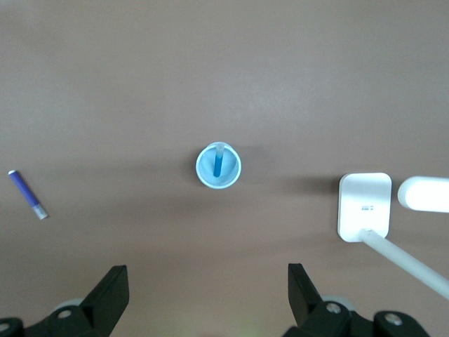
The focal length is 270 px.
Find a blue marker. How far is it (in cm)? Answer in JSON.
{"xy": [15, 175], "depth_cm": 63.3}
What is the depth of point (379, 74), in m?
0.60
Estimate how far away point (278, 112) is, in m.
0.62
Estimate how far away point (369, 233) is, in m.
0.62
